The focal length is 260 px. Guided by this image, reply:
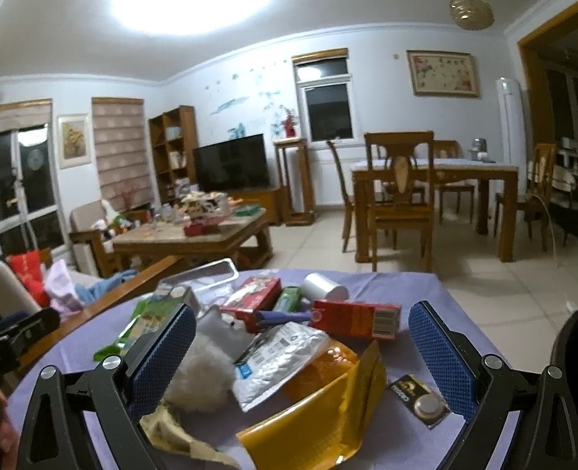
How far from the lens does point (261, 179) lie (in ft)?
11.03

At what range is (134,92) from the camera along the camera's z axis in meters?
3.23

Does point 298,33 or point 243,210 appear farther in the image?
point 298,33

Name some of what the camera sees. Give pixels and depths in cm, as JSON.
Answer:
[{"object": "yellow padded mailer", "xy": [318, 423], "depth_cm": 13.8}, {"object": "silver label bag", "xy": [280, 360], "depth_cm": 18.6}, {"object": "coin battery card", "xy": [420, 401], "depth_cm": 15.0}, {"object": "white fluffy wad", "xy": [200, 372], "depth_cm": 17.1}, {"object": "red box", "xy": [357, 320], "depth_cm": 22.0}, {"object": "white roll", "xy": [324, 284], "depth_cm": 29.4}]

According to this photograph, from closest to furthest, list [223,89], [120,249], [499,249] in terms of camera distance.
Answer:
[499,249], [120,249], [223,89]

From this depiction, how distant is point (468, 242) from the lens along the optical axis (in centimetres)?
205.3

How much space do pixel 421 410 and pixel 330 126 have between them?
360.7cm

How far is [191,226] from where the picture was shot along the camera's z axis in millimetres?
1746

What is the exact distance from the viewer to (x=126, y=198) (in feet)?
10.66

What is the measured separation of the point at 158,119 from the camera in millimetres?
3569

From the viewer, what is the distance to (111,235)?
232.4cm

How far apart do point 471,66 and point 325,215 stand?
3022 mm

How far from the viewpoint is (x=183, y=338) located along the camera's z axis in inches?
3.50

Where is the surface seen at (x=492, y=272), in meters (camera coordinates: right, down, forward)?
(1.476, 0.275, 1.477)

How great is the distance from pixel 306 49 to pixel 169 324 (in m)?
3.90

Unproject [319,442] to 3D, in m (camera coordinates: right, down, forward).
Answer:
(0.018, 0.132, 0.129)

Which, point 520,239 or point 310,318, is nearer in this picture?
point 310,318

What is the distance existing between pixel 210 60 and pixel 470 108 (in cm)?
386.8
